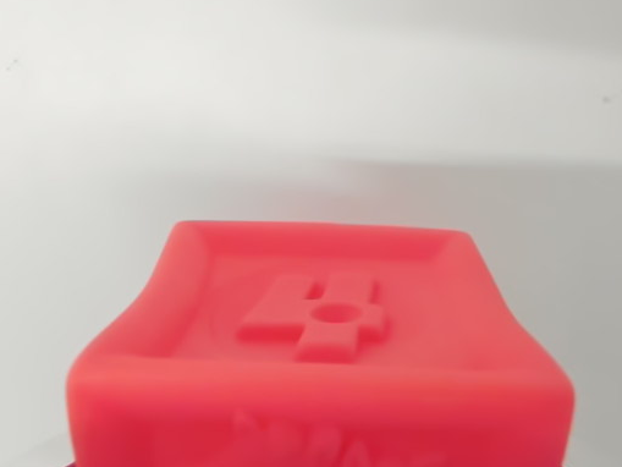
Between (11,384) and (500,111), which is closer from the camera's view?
(500,111)

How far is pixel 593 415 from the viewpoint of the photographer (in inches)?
6.94

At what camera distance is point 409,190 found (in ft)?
0.523

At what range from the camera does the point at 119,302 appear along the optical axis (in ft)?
0.562

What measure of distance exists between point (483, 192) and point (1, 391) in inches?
5.71

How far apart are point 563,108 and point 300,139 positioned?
2.60 inches

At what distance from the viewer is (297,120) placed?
15.5cm

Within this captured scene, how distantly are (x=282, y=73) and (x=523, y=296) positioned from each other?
0.087 metres

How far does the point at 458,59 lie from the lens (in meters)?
0.150

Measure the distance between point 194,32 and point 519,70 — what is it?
0.261 ft

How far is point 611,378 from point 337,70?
114 millimetres

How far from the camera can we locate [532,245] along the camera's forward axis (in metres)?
0.162

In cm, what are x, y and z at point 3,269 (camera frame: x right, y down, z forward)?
(-8.2, 1.0, 17.0)

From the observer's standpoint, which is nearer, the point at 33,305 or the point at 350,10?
the point at 350,10

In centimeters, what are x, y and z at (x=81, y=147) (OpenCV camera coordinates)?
(-5.8, -2.2, 15.9)

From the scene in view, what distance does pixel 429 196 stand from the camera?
0.160 meters

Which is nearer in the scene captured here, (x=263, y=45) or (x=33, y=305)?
(x=263, y=45)

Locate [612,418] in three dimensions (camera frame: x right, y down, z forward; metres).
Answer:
(0.087, 0.053, 0.176)

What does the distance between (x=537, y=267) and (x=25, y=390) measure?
14.7cm

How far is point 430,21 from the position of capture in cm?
14.7

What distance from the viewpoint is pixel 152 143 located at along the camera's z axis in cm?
15.8
